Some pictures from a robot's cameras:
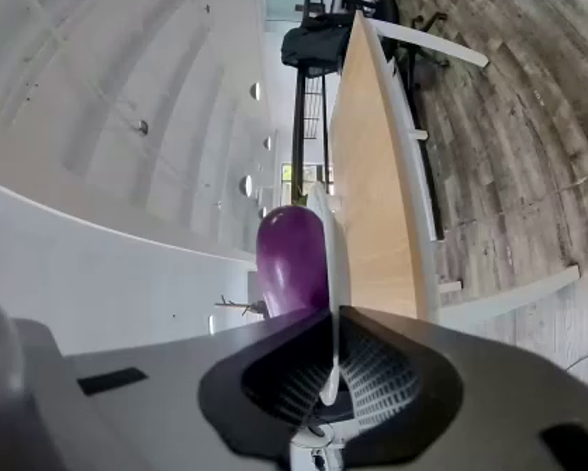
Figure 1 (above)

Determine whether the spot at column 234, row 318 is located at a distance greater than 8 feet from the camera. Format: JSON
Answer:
{"value": true}
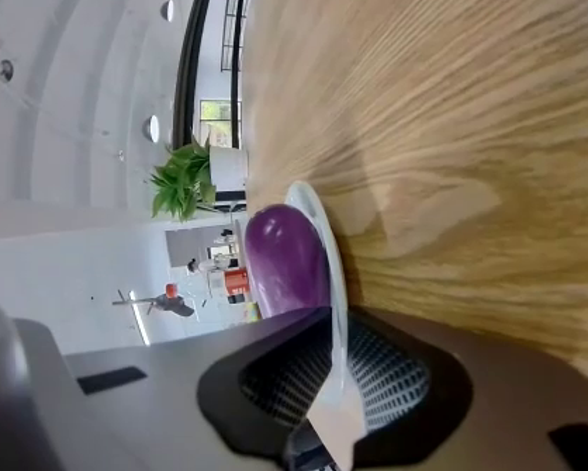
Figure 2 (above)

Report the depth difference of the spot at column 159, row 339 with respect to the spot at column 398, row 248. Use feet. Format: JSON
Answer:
{"value_ft": 14.9}
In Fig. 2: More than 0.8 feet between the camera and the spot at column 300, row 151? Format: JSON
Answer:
{"value": false}
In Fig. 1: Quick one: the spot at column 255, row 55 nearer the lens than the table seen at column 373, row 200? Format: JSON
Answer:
{"value": false}
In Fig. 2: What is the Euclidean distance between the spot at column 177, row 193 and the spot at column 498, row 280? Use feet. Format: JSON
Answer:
{"value_ft": 1.8}
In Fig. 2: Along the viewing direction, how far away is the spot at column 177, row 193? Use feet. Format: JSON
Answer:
{"value_ft": 1.6}
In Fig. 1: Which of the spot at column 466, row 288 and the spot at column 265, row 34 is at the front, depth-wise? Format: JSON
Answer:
{"value": "spot at column 466, row 288"}
